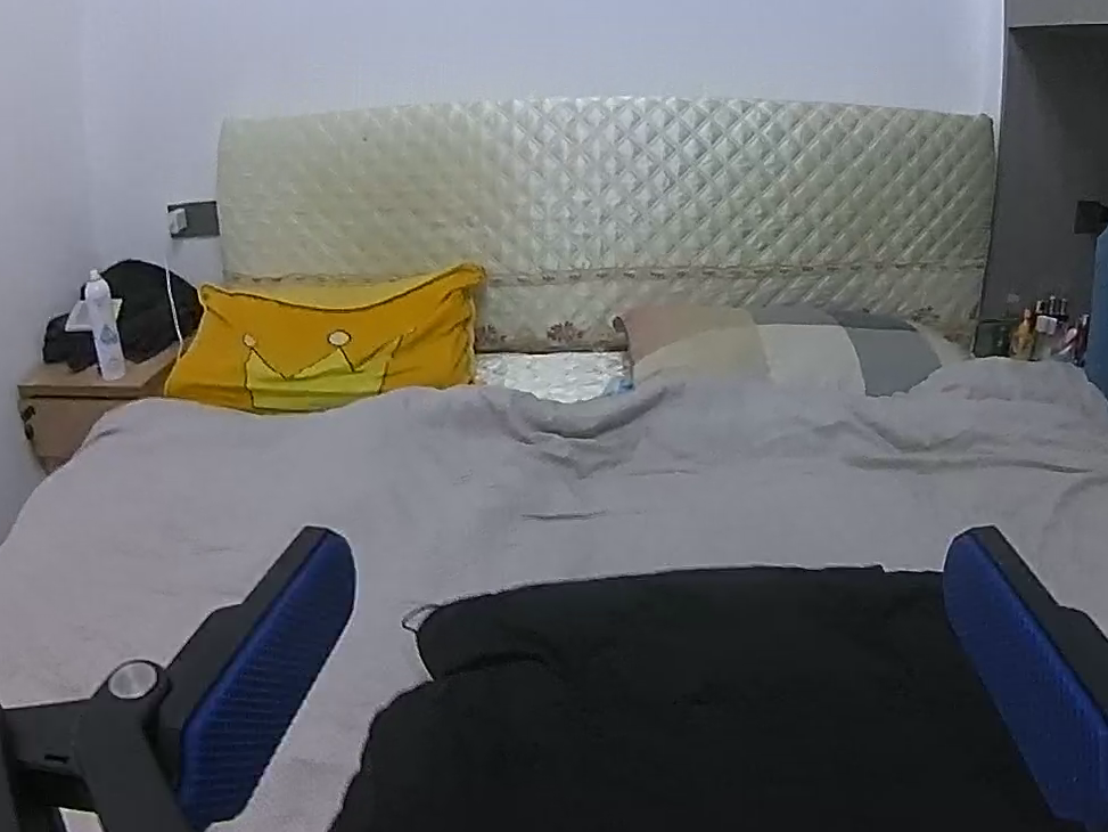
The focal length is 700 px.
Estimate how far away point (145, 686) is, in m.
0.062
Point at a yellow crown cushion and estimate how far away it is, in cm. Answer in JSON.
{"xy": [325, 353], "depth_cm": 115.8}
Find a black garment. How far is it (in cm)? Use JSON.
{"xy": [711, 753], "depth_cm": 36.2}
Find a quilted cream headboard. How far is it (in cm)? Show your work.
Pixel: (605, 201)
Opposite edges: (603, 98), (612, 320)
Apparent span = √((612 - 603)² + (320 - 98)²) = 222 px
Real span ≈ 44.5 cm
Distance = focal length × real span / apparent span = 700 × 44.5 / 222 = 140.3 cm
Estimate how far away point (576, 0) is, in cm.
132.0
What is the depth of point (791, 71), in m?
1.399
